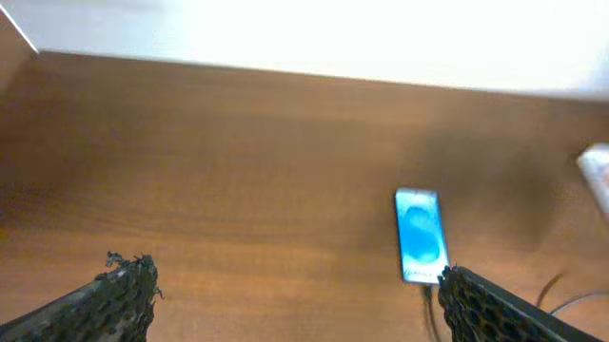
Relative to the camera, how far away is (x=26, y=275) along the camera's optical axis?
44.2 centimetres

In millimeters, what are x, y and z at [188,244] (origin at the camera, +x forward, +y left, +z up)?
(480, 182, -113)

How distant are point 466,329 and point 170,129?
2.005 feet

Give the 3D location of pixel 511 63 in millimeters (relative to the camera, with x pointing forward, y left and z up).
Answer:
(678, -456, 242)

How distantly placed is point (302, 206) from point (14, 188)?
19.04 inches

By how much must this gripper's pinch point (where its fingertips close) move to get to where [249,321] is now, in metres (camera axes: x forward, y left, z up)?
(0.332, 0.077, -0.174)

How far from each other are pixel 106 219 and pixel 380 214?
0.450 meters

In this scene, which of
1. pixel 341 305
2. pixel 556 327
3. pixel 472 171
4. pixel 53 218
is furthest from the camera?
pixel 472 171

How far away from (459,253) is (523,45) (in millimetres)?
471

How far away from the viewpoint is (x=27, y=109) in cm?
60.6

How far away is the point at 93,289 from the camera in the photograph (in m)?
0.071

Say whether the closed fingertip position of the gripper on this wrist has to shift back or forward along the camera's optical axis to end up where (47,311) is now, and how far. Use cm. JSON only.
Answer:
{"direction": "back", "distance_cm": 3.3}

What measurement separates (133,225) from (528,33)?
82.3 centimetres

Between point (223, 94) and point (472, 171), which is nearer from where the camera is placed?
point (472, 171)

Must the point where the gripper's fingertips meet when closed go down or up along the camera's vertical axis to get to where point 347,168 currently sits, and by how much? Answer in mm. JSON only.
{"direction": "up", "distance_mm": 40}

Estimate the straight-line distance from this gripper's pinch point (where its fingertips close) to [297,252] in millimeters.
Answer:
400

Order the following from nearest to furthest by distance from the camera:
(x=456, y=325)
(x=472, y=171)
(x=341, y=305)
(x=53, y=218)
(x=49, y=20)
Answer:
(x=456, y=325) < (x=341, y=305) < (x=53, y=218) < (x=472, y=171) < (x=49, y=20)

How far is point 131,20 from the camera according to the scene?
0.634m

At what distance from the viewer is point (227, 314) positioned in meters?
0.430

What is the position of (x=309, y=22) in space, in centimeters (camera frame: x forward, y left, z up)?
(62.4, -0.8, 30.4)

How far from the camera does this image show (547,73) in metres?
0.694

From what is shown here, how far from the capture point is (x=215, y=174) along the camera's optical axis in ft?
1.806

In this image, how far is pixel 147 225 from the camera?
0.492 meters

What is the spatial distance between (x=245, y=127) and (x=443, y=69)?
467mm

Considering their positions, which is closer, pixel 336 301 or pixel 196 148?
pixel 336 301

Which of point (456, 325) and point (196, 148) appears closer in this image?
point (456, 325)

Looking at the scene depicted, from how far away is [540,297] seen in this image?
467mm
